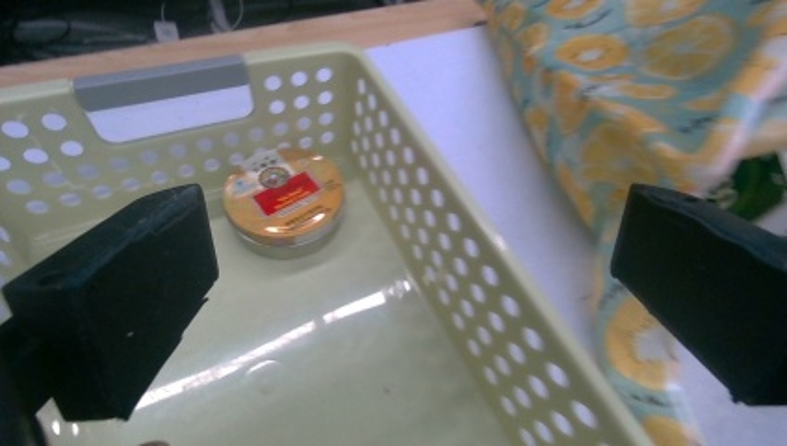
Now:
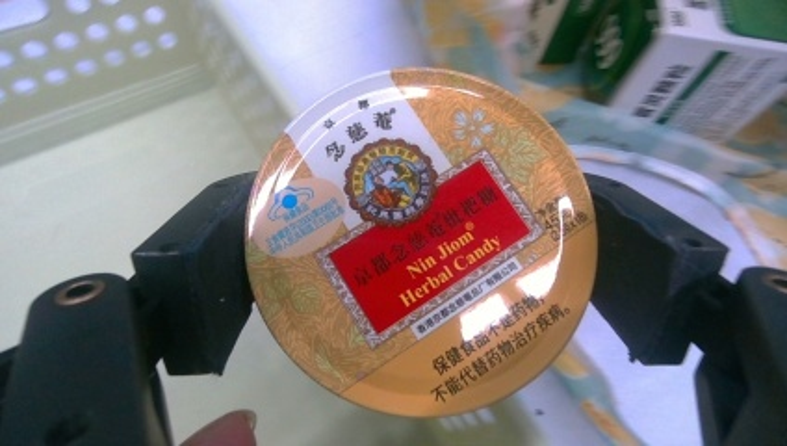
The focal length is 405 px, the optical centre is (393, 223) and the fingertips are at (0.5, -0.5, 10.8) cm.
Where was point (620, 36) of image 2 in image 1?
[733, 187]
